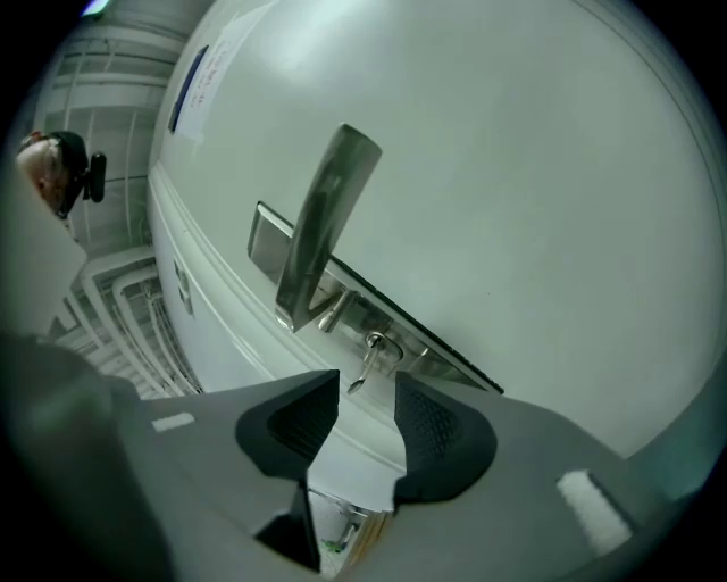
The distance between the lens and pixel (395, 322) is 14 centimetres.
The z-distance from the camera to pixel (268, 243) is 16 centimetres.
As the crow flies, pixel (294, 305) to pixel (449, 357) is 13 centimetres.
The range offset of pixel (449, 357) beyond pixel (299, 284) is 4 centimetres.
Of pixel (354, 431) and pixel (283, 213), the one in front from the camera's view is pixel (283, 213).
